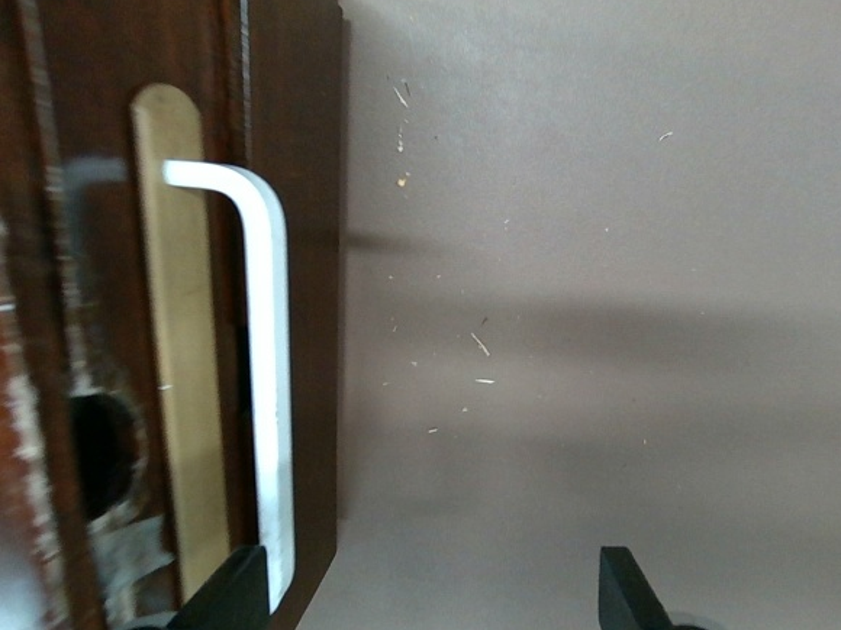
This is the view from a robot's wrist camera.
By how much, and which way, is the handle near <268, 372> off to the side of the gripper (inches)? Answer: Left by 2.2 inches
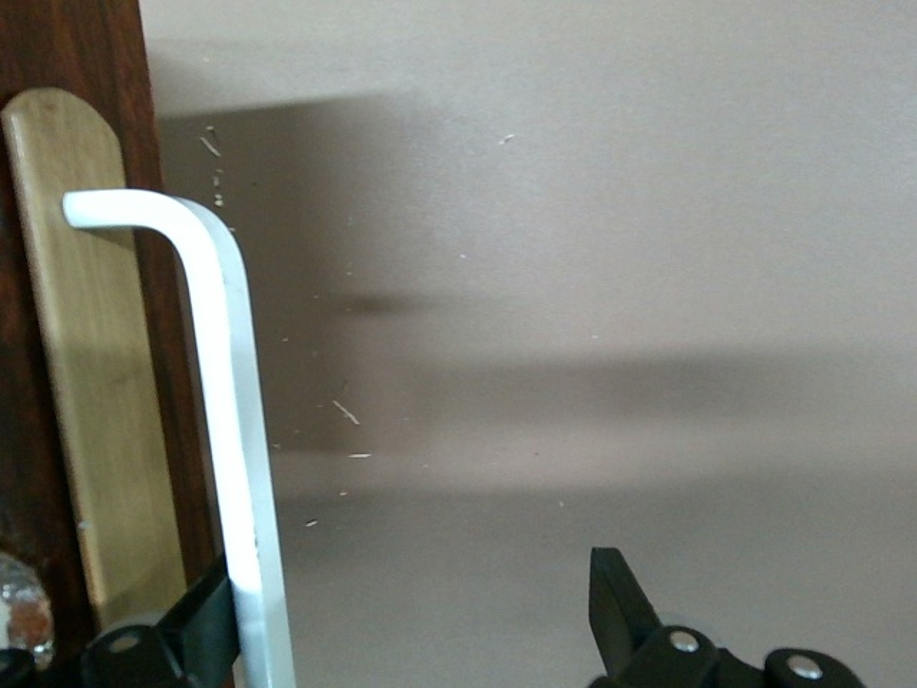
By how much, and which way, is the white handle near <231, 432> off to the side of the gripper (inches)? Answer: Left by 1.5 inches
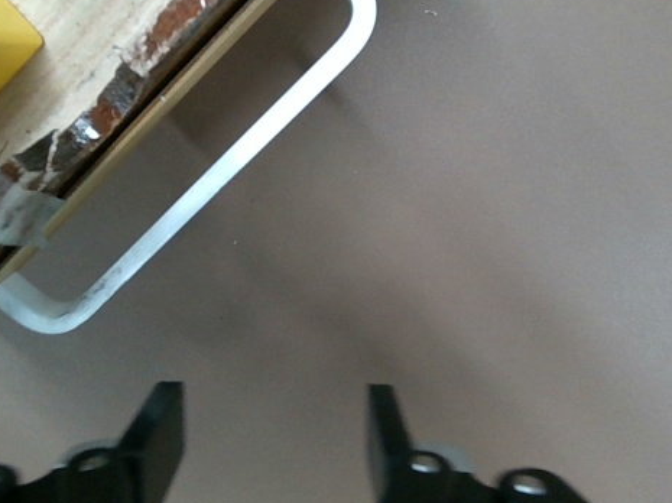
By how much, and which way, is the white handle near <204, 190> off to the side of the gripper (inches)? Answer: Left by 0.9 inches
